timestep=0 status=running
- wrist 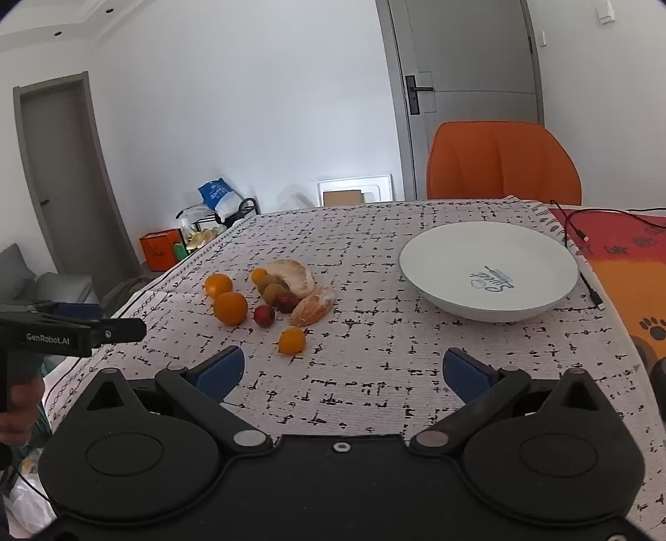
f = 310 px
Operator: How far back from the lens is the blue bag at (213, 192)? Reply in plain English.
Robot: Approximately 1.91 m.
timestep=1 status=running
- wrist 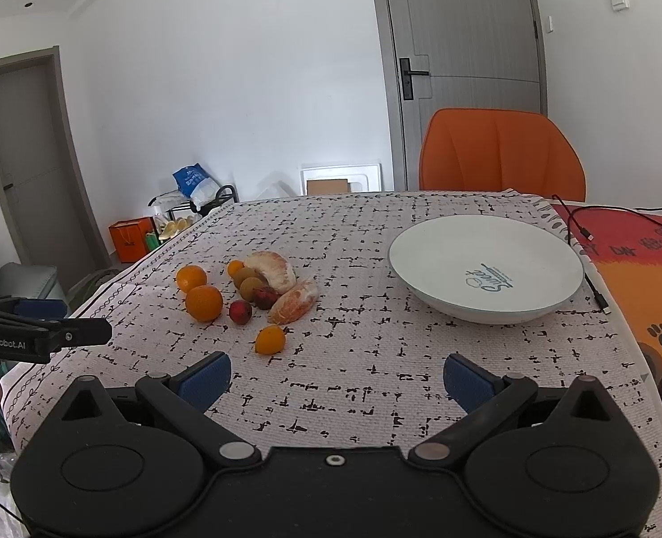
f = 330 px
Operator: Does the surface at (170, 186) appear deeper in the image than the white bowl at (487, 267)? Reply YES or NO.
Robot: YES
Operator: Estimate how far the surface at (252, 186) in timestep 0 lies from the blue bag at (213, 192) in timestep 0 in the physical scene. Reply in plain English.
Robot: Estimated: 0.27 m.
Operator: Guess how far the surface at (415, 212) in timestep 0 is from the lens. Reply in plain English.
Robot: Looks like 0.56 m.
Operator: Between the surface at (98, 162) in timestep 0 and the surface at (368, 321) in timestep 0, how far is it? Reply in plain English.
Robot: Best guess: 2.86 m.
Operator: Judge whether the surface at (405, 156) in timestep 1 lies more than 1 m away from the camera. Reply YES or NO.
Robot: YES
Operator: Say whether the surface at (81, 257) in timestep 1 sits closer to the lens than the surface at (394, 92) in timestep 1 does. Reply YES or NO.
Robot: NO
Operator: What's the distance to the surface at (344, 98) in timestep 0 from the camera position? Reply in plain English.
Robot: Its depth is about 1.60 m.
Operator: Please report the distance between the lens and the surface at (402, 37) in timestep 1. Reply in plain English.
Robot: The surface at (402, 37) in timestep 1 sits about 1.39 m away.
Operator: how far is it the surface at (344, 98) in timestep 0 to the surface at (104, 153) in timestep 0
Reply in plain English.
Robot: Around 2.24 m, point to point.
